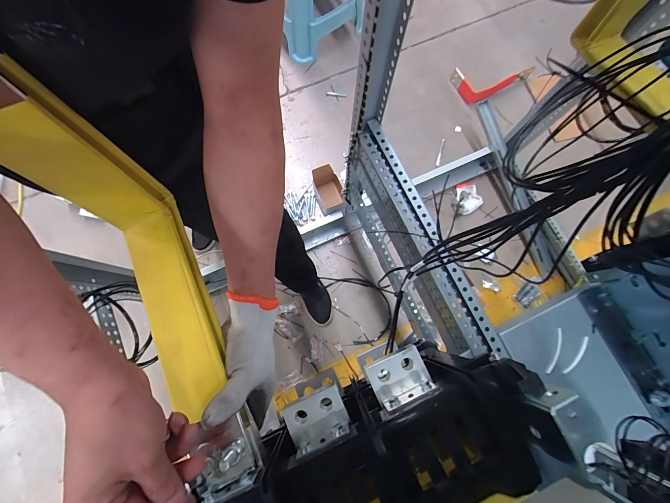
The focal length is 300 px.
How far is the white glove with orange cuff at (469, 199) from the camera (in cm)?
118.3
